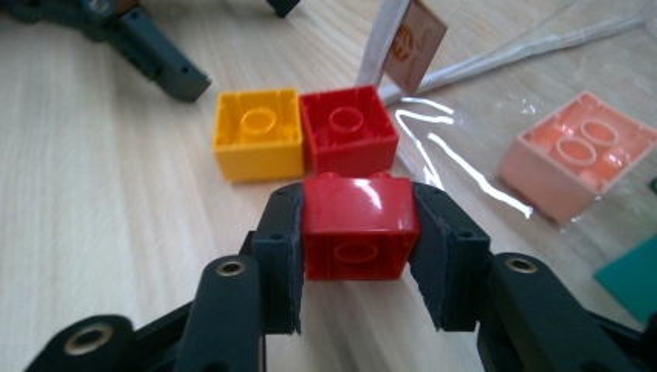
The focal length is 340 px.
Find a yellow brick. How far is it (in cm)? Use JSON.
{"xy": [257, 134], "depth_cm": 12.2}
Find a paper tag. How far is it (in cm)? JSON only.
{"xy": [419, 44], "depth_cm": 11.7}
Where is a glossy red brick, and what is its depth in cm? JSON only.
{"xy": [358, 223], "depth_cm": 8.1}
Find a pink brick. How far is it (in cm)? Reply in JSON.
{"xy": [577, 155], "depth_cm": 11.5}
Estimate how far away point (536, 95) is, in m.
0.168
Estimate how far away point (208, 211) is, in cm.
12.8
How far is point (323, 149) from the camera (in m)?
0.115
